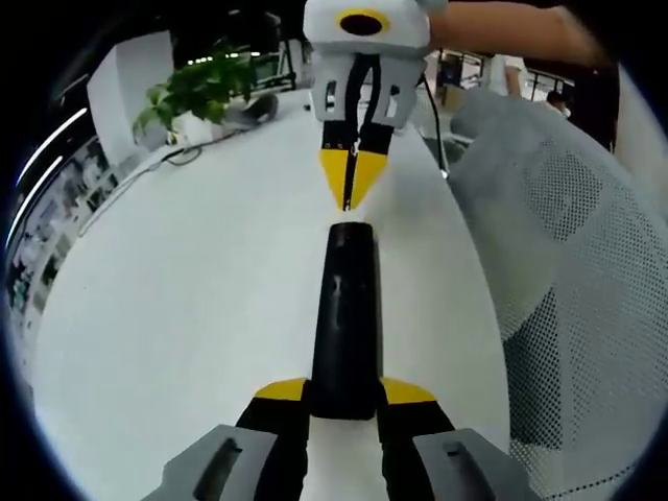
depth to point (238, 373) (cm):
13.0
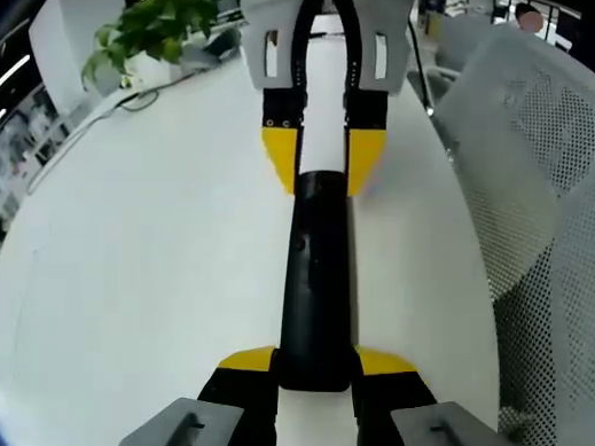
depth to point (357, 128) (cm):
12.8
